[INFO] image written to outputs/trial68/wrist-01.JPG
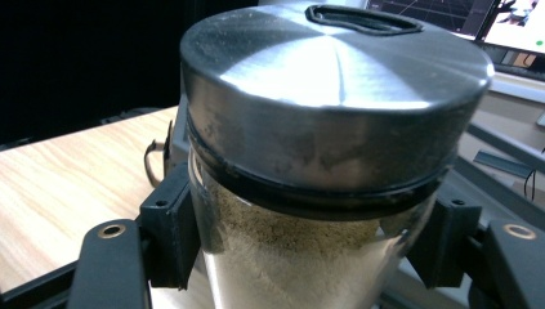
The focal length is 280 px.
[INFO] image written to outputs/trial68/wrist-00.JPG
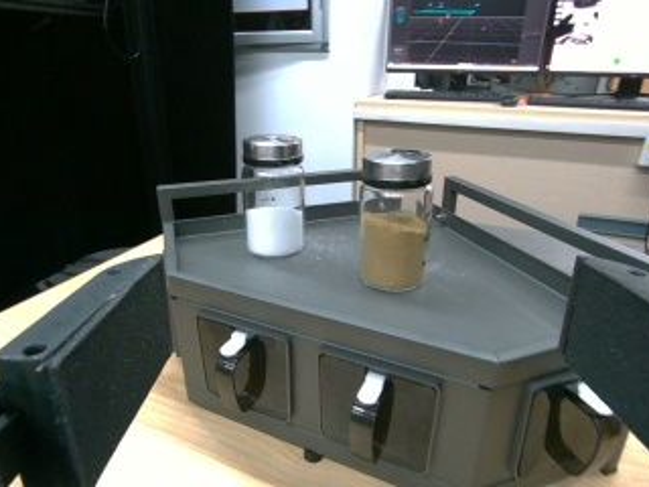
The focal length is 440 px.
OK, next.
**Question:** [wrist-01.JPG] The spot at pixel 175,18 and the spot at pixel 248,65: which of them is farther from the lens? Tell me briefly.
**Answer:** That's the spot at pixel 175,18.

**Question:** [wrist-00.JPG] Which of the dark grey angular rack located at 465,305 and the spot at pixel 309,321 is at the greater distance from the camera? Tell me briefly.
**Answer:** Looks like the dark grey angular rack located at 465,305.

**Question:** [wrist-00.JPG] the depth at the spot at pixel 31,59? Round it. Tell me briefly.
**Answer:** Depth: 4 ft.

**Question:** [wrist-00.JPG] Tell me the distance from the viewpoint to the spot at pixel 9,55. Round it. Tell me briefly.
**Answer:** Around 4 ft.

